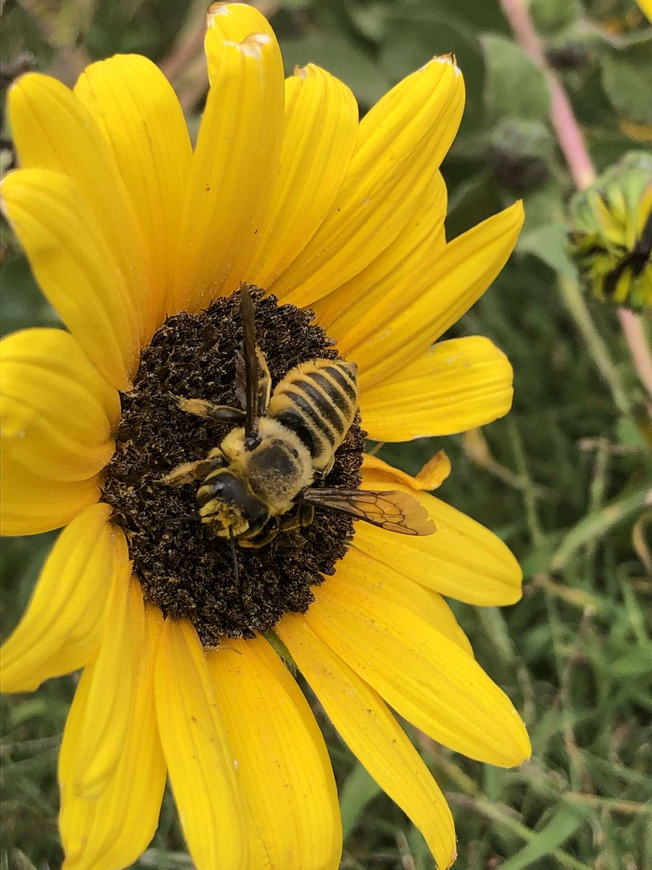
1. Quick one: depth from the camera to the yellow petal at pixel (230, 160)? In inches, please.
4.6 inches.
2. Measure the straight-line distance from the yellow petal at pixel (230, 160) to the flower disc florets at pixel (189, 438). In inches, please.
1.0 inches.
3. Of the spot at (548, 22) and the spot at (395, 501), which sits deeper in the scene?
The spot at (548, 22).
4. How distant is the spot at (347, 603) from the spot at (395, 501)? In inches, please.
0.6 inches.
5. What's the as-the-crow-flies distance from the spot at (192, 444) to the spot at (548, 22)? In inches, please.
3.5 inches.
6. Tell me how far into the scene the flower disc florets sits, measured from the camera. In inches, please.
4.8 inches.
